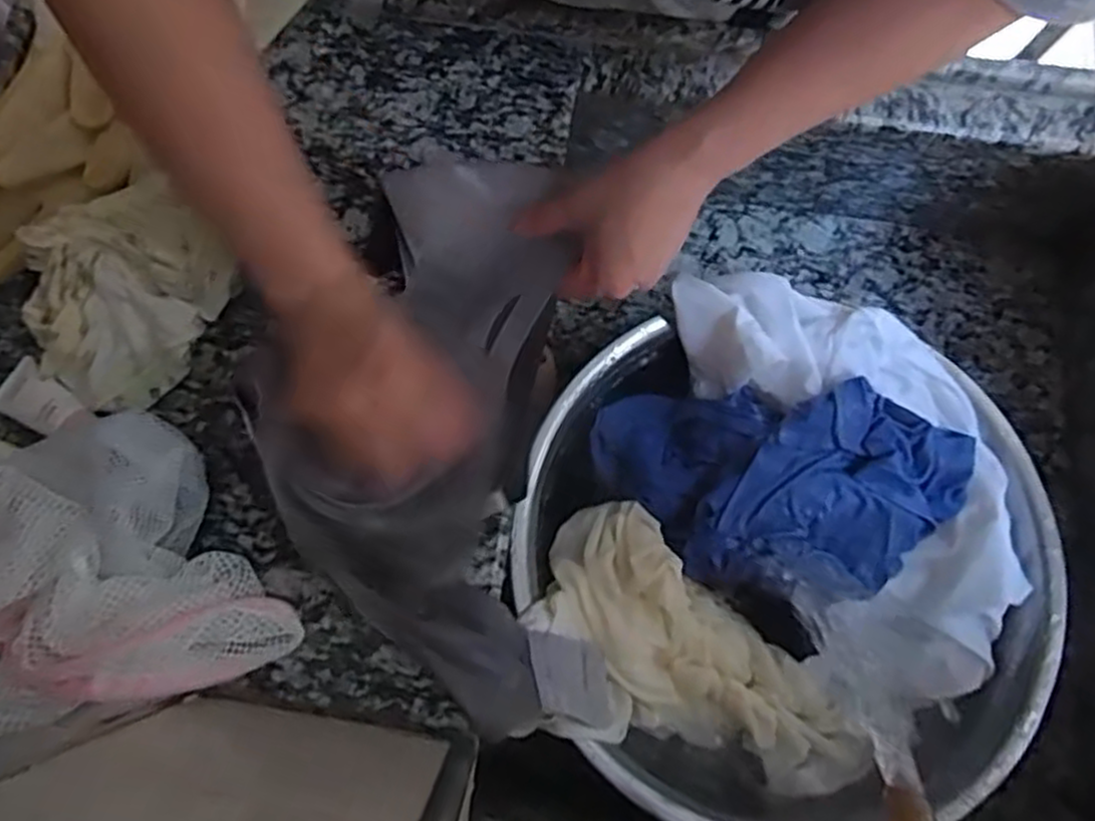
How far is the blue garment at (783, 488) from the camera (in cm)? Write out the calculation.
Edges: (594, 471), (976, 442)
True size ≈ 27.1 cm
Apparent size = √((976 - 594)² + (471 - 442)²) = 383 px
Focal length ≈ 750 px
Depth = focal length · true size / apparent size = 750 · 27.1 / 383 = 53.1 cm
